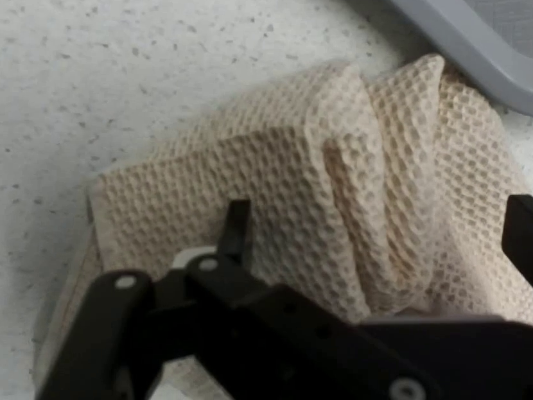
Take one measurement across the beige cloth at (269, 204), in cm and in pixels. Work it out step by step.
Physical size ≈ 18.0 cm
Edges: (93, 218), (524, 185)
Size in the image = √((524 - 93)² + (218 - 185)²) = 432 px
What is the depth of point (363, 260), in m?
0.160
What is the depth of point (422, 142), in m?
0.166
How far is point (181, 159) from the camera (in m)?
0.169
